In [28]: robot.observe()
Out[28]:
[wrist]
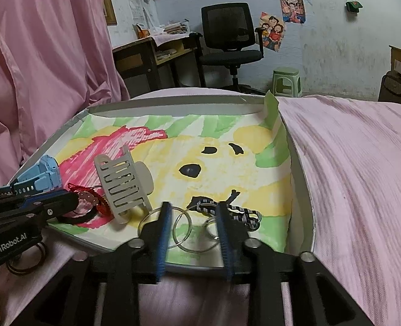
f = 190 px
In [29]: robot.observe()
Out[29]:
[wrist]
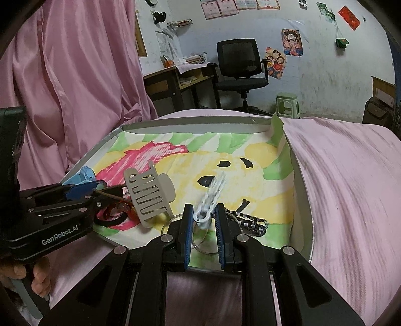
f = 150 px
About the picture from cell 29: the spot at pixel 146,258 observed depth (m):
0.059
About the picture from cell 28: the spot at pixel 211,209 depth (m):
0.154
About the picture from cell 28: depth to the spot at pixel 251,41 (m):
1.390
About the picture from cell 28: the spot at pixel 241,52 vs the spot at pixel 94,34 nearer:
spot at pixel 94,34
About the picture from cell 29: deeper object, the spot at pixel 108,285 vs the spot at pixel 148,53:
spot at pixel 148,53
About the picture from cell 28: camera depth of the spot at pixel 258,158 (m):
0.199
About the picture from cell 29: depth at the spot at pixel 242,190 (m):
0.169
